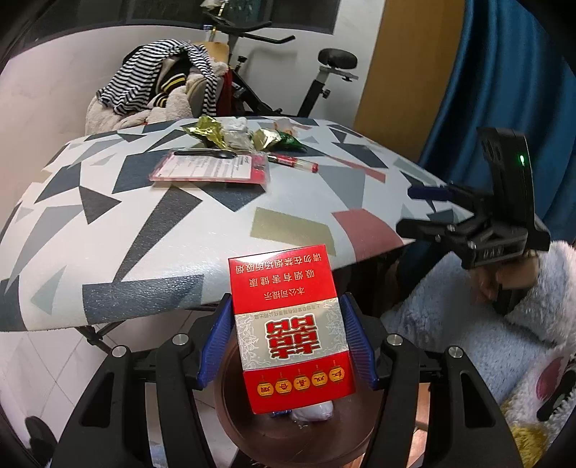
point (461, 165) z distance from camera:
0.492 meters
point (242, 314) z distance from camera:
0.109 meters
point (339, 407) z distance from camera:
0.366 meters
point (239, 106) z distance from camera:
1.109 meters
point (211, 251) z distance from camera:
0.191 meters
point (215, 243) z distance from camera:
0.200 meters
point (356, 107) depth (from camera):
1.143 meters
